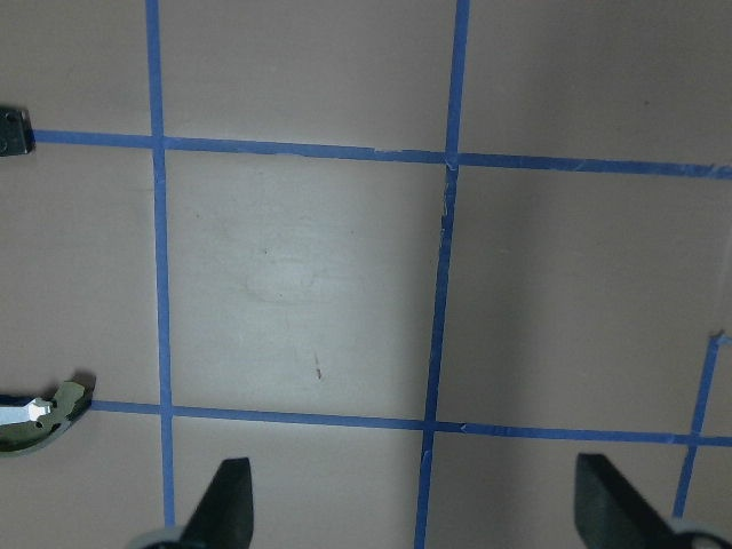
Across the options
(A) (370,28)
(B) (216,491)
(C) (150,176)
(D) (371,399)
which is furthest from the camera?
(D) (371,399)

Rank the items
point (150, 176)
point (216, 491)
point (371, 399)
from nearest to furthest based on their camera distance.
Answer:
point (216, 491), point (150, 176), point (371, 399)

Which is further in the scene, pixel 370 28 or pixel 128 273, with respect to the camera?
pixel 128 273

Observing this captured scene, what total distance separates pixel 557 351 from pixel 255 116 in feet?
1.064

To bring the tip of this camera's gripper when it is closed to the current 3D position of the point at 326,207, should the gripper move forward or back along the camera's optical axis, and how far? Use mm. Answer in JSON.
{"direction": "forward", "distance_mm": 280}

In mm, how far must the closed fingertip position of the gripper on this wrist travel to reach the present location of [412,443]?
343

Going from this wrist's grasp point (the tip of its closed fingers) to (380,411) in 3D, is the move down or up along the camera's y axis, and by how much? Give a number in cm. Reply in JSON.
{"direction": "down", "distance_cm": 6.5}

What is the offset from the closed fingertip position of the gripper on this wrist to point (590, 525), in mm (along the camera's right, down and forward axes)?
(44, 6, -26)

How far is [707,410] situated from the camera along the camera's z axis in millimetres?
476

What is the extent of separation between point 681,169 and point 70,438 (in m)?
0.586

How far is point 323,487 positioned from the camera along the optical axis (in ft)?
1.643

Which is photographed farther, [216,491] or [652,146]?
[652,146]

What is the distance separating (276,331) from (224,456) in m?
0.135

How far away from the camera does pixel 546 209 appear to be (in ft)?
1.436

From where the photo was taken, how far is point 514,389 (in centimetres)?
47.5

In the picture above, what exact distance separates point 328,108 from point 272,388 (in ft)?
0.813

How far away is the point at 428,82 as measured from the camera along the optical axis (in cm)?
41.7

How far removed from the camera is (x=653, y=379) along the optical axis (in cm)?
47.0

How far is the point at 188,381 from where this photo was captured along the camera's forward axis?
1.570 feet

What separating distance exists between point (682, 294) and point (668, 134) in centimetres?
13.5

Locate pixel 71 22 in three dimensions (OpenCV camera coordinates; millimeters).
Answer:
(-232, -198, 411)

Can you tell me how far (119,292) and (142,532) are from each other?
24.3 cm

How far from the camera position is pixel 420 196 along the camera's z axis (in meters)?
0.437

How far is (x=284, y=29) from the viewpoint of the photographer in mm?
410

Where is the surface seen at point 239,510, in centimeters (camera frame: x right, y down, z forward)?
(-3.2, 5.8, 13.1)

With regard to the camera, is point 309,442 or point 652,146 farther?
point 309,442

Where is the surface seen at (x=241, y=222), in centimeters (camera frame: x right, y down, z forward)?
(-10.7, -4.5, 44.5)
